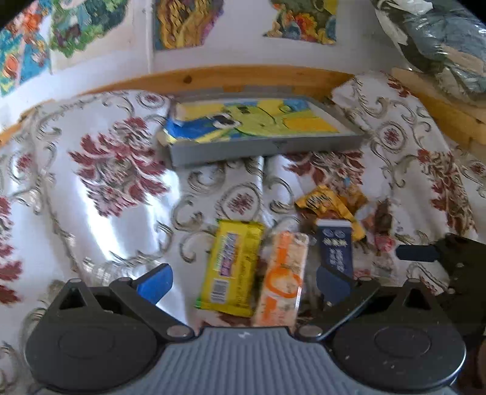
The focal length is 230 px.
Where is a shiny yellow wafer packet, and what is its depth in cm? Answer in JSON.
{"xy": [231, 265], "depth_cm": 23.8}
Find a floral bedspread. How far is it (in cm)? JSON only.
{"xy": [91, 202], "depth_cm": 23.1}
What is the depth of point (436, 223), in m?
0.25
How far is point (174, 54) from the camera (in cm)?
45.6
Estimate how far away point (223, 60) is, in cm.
49.9
